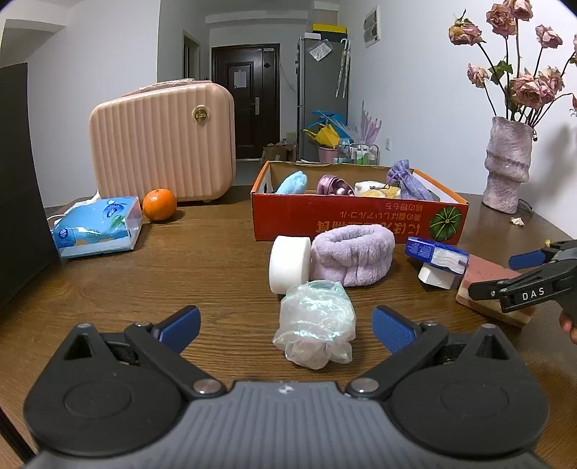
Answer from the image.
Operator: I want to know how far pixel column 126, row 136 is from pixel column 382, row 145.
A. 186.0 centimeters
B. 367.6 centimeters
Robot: A.
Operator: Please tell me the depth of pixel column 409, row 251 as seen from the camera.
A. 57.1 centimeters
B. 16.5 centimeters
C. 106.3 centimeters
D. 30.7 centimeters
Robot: D.
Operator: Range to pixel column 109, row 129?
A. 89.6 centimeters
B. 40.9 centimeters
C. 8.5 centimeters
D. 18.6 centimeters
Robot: B.
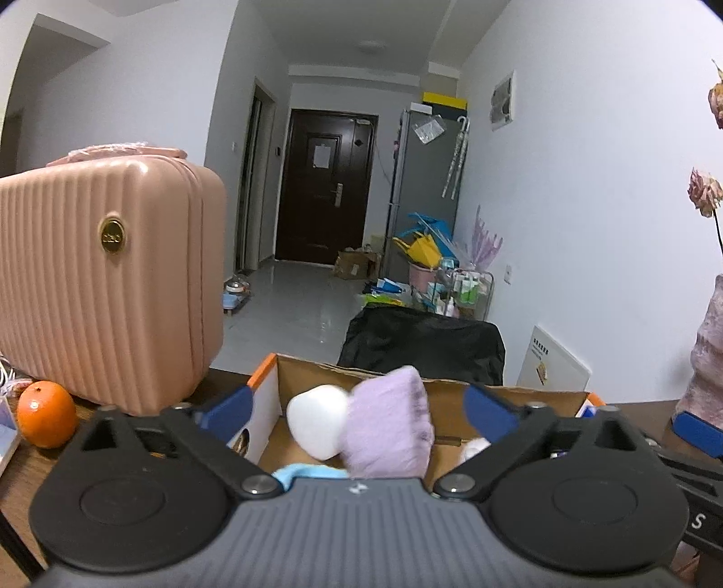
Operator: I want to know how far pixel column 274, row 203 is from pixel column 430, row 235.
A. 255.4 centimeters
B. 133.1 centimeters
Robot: A.
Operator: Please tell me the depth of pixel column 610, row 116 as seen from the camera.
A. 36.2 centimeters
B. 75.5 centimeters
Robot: B.
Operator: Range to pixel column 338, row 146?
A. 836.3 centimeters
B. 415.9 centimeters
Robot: B.
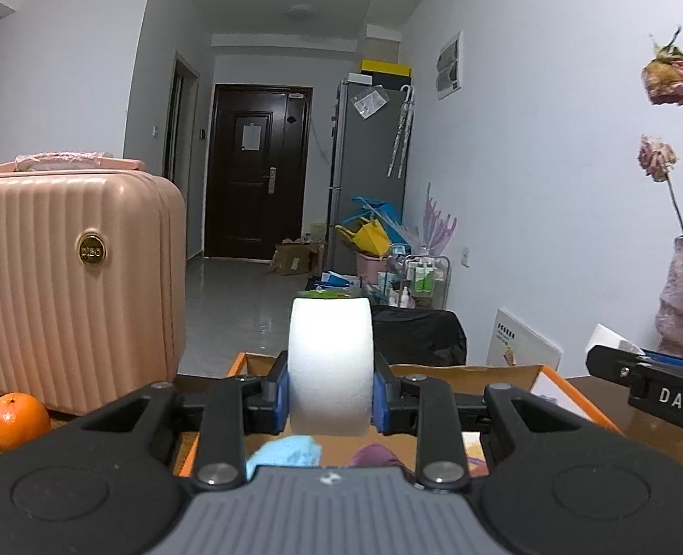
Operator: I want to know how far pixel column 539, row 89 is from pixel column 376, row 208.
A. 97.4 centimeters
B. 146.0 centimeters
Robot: B.
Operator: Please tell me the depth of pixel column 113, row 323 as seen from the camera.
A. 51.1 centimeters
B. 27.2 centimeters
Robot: B.
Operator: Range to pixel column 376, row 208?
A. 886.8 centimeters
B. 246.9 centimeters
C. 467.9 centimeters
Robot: B.
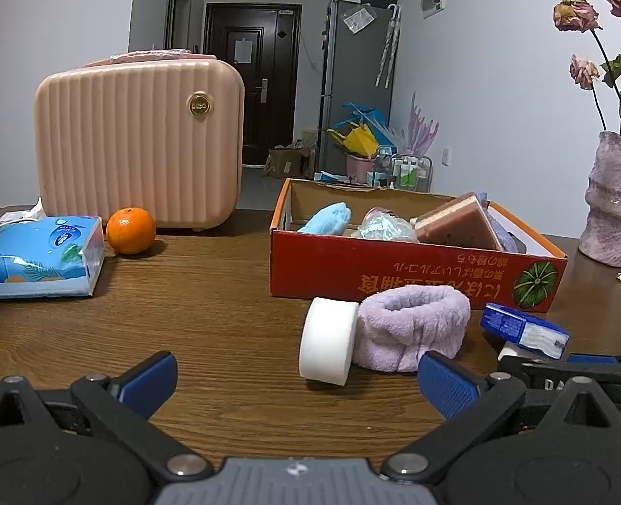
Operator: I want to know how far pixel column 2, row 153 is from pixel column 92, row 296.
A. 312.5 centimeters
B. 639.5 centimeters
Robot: A.
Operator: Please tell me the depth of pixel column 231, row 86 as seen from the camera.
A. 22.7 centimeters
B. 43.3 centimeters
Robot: B.
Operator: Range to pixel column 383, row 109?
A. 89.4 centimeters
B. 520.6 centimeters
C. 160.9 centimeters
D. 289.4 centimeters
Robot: D.
